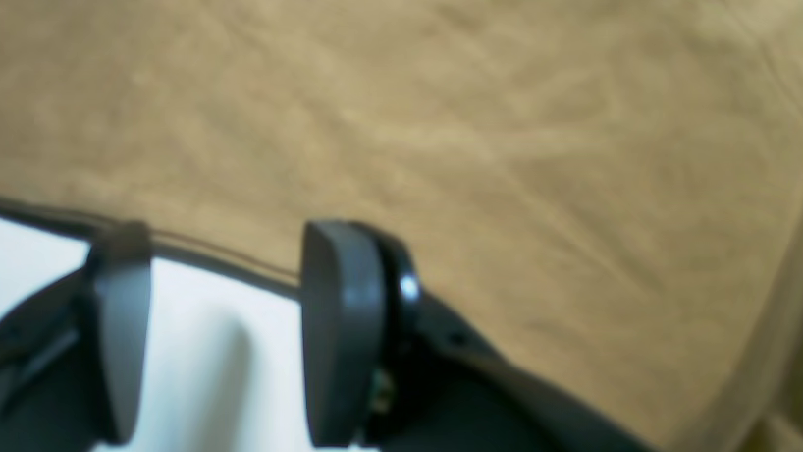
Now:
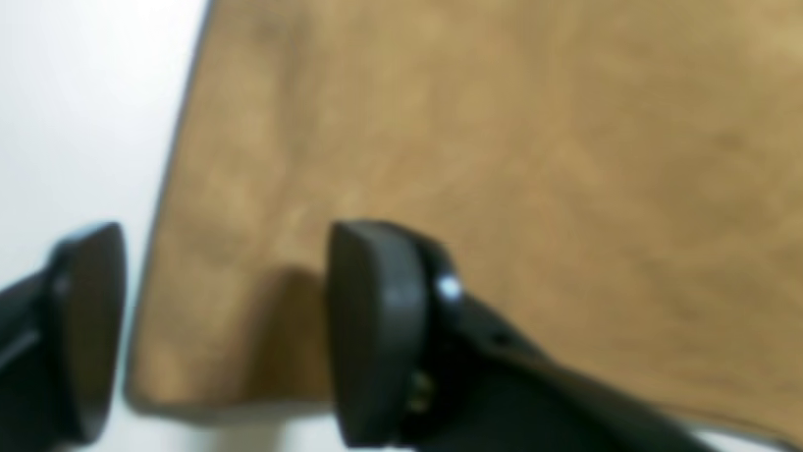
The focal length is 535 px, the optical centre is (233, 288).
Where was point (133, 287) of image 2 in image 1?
hidden
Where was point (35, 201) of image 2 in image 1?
out of view
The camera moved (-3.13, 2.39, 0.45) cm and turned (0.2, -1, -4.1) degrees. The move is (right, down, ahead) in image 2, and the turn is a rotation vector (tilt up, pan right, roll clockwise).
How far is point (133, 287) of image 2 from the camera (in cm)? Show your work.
Same point in image 1: hidden, so can't triangulate
Depth by eye ≈ 12.1 cm
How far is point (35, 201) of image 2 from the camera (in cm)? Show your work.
Same point in image 1: out of view, so can't triangulate
Depth by eye ≈ 11.4 cm
